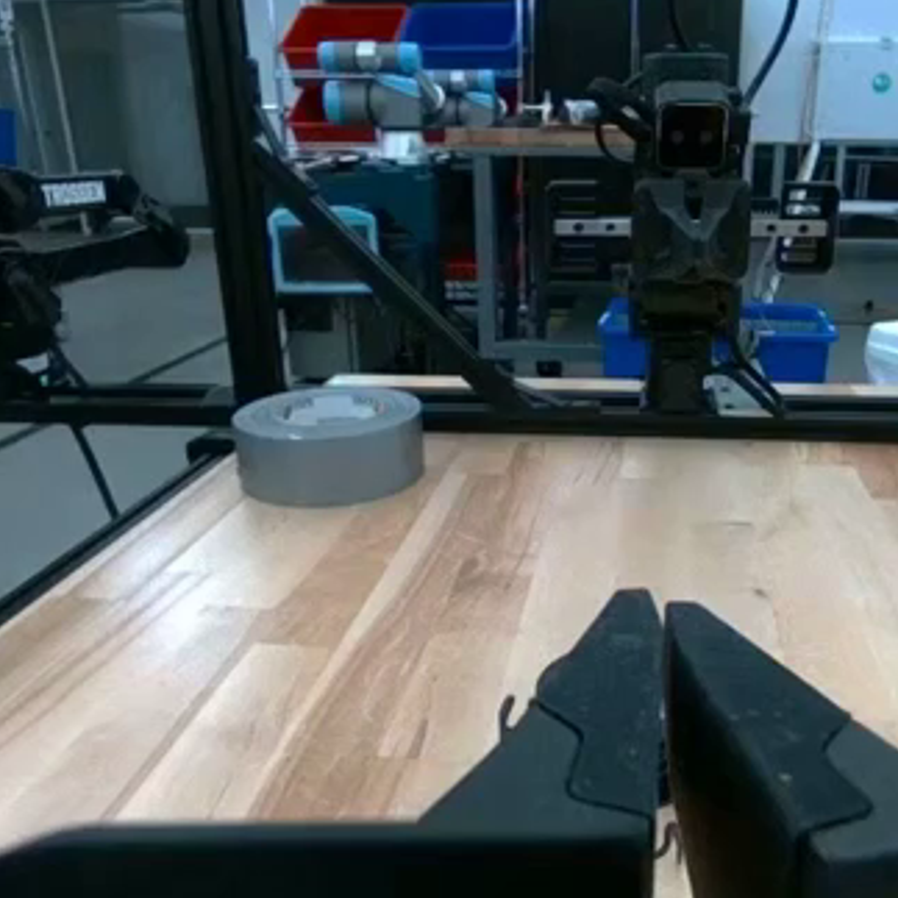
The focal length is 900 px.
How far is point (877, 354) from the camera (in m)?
1.841
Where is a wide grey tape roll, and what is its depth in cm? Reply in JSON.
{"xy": [329, 443], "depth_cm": 60.8}
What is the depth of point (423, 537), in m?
0.573
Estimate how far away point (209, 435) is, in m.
0.746
